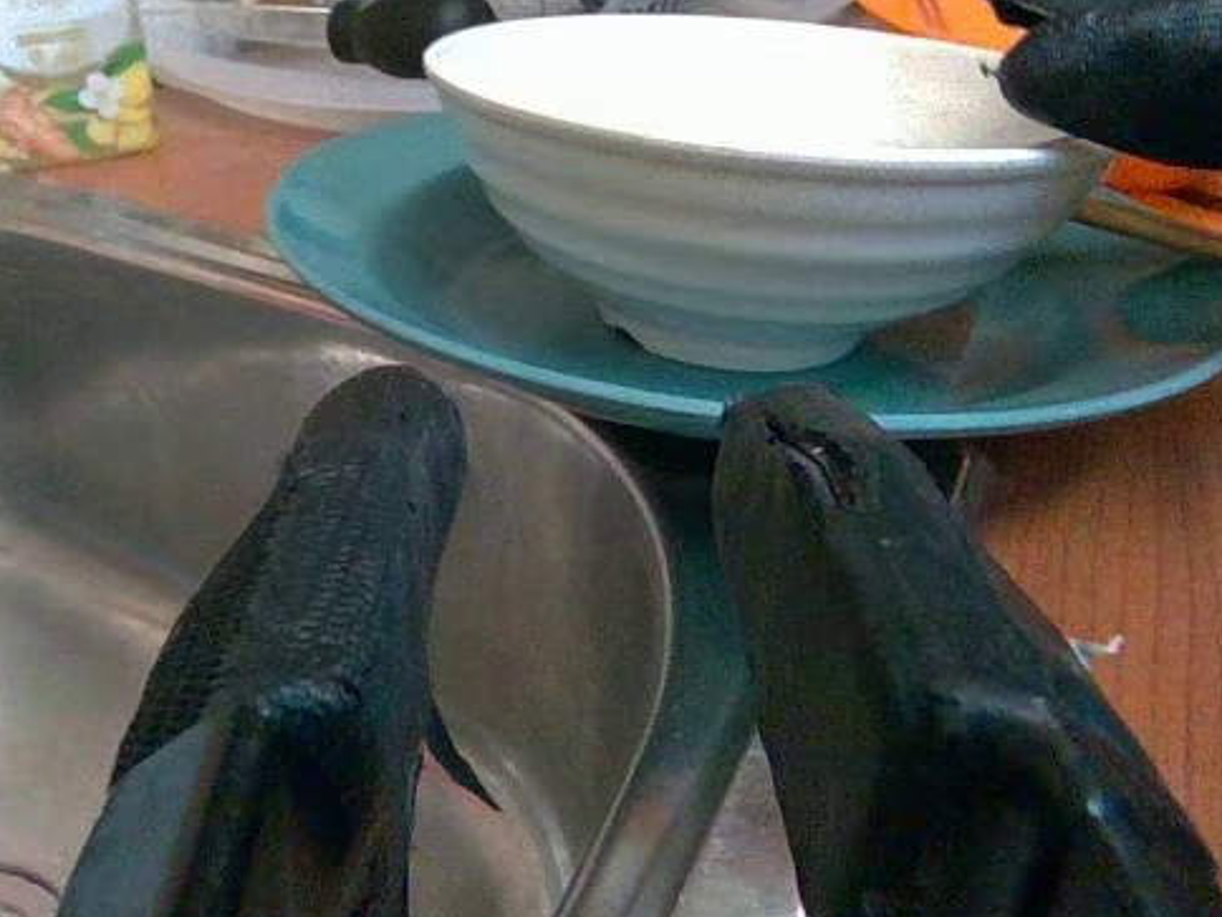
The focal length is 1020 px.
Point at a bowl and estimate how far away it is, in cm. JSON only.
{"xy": [766, 190], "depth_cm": 17.4}
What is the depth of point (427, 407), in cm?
9.9
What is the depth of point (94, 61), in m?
0.409
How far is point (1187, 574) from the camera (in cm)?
18.5
